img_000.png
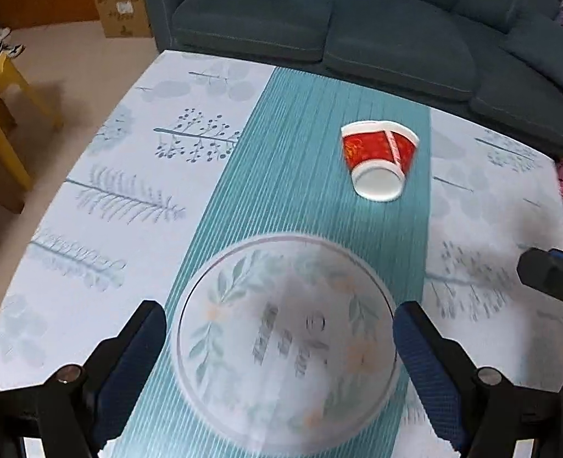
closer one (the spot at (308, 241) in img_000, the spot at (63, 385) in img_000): the spot at (63, 385) in img_000
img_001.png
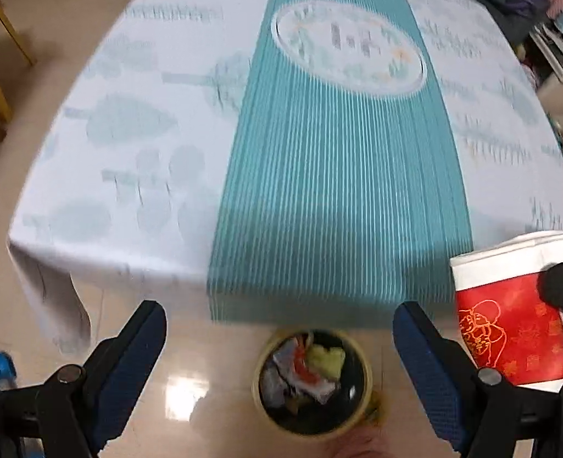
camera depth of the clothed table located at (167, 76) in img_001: 29.3 cm
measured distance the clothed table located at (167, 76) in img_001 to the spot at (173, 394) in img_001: 74.6 cm
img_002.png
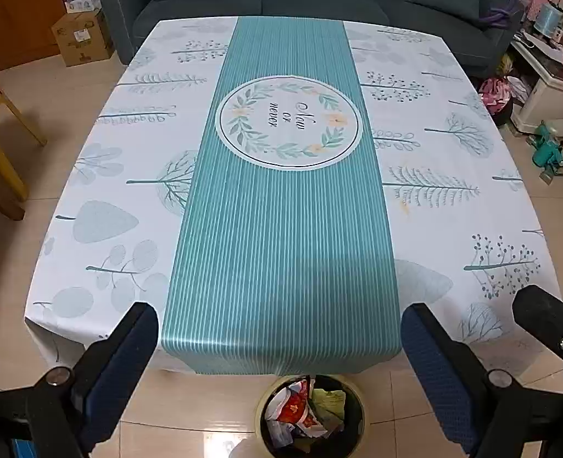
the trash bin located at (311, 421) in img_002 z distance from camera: 67.3 cm
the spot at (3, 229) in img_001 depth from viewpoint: 80.8 cm
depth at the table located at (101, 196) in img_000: 32.5 cm
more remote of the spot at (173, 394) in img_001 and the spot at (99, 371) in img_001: the spot at (173, 394) in img_001
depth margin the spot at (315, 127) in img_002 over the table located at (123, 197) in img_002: 7.0 cm
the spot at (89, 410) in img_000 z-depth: 6.4 cm
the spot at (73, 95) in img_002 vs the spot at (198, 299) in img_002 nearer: the spot at (198, 299) in img_002
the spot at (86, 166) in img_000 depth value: 34.1 cm
